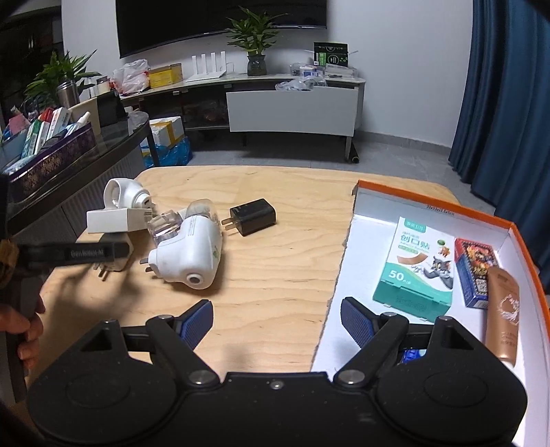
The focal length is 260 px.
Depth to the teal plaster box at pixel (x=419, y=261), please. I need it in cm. 21.3 cm
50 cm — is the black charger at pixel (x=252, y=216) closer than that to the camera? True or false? true
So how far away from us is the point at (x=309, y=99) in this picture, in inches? 40.3 in
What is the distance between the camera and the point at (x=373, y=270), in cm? 24.9 cm
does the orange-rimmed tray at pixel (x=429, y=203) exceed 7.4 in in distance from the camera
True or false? true
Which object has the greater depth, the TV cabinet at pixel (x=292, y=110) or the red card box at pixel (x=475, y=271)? the TV cabinet
